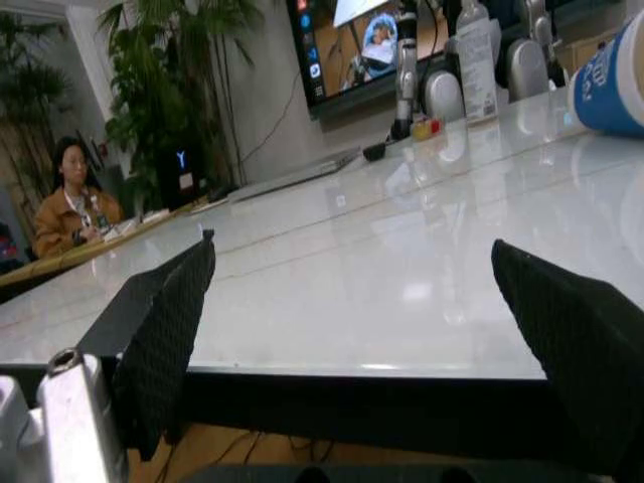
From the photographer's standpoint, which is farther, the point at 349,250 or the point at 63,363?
the point at 349,250

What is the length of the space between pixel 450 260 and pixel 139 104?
290.4 centimetres

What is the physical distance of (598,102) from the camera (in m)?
0.278

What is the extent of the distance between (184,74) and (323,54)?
113.5cm

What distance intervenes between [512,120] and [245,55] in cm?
230.1

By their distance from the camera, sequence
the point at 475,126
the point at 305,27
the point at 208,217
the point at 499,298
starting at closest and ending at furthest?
the point at 499,298, the point at 475,126, the point at 208,217, the point at 305,27

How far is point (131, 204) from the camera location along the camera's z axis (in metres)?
2.858

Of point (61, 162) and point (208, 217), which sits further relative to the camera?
point (61, 162)

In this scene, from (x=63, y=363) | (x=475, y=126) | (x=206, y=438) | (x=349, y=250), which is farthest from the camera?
(x=206, y=438)

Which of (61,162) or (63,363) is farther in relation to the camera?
(61,162)

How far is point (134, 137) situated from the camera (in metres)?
2.616

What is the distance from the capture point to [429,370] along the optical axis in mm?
133

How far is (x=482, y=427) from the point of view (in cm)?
12.8

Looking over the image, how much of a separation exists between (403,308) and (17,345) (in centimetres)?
43.0

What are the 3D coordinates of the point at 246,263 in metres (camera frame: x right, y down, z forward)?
(-0.077, 0.016, 0.344)

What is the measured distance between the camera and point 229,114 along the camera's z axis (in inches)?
107.22

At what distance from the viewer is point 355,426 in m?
0.156

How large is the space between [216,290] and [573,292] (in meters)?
0.272

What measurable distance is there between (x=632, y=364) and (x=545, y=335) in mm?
26

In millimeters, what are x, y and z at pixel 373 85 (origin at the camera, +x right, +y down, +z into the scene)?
(374, -813, 2233)

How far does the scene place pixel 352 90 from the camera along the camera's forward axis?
231.5cm

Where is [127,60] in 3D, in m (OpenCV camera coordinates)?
(-1.448, -1.028, 2.430)

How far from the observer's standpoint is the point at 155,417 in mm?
79
